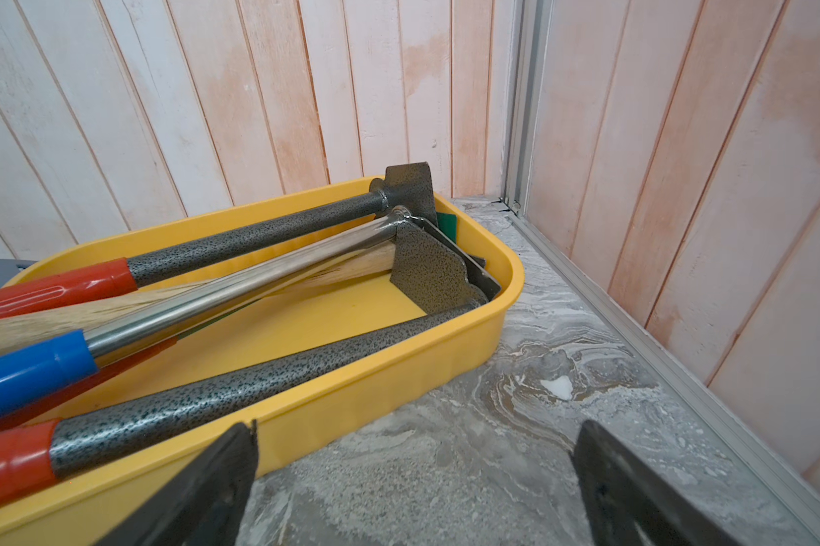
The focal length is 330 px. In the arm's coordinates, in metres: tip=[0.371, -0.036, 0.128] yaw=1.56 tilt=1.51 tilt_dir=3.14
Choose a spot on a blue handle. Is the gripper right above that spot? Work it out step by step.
Blue handle: pixel (43, 360)
Going straight down, the gripper lands: below the image
Offset right in the image ~ -0.189 m
Offset up in the image ~ 0.058 m
Image right, in the arm's axes = (cos(yaw), sin(yaw)) = (cos(1.56), sin(1.56)) = (0.011, 1.000)
Image up, in the arm's axes = (-sin(yaw), cos(yaw)) = (-1.000, 0.011)
Move = offset right * image right + offset up * image up = -0.189 * (0.011, 1.000) + 0.058 * (-1.000, 0.011) = (-0.060, -0.188) m
Target = tip + move = (0.371, -0.036) + (-0.060, -0.188) = (0.311, -0.224) m
Distance to move = sqrt((-0.060)**2 + (-0.188)**2) = 0.197 m
Lined up (within 0.02 m)? 0.197 >= 0.02, so no
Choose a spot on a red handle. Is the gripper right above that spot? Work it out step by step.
Red handle: pixel (105, 279)
Going straight down, the gripper lands: below the image
Offset right in the image ~ -0.220 m
Offset up in the image ~ 0.131 m
Image right, in the arm's axes = (cos(yaw), sin(yaw)) = (cos(1.56), sin(1.56)) = (0.011, 1.000)
Image up, in the arm's axes = (-sin(yaw), cos(yaw)) = (-1.000, 0.011)
Move = offset right * image right + offset up * image up = -0.220 * (0.011, 1.000) + 0.131 * (-1.000, 0.011) = (-0.133, -0.219) m
Target = tip + move = (0.371, -0.036) + (-0.133, -0.219) = (0.238, -0.255) m
Distance to move = sqrt((-0.133)**2 + (-0.219)**2) = 0.256 m
Lined up (within 0.02 m)? 0.256 >= 0.02, so no
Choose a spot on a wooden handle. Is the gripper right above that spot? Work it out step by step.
Wooden handle: pixel (69, 319)
Going straight down, the gripper lands: below the image
Offset right in the image ~ -0.205 m
Offset up in the image ~ 0.088 m
Image right, in the arm's axes = (cos(yaw), sin(yaw)) = (cos(1.56), sin(1.56)) = (0.011, 1.000)
Image up, in the arm's axes = (-sin(yaw), cos(yaw)) = (-1.000, 0.011)
Move = offset right * image right + offset up * image up = -0.205 * (0.011, 1.000) + 0.088 * (-1.000, 0.011) = (-0.090, -0.204) m
Target = tip + move = (0.371, -0.036) + (-0.090, -0.204) = (0.281, -0.240) m
Distance to move = sqrt((-0.090)**2 + (-0.204)**2) = 0.223 m
Lined up (within 0.02 m)? 0.223 >= 0.02, so no
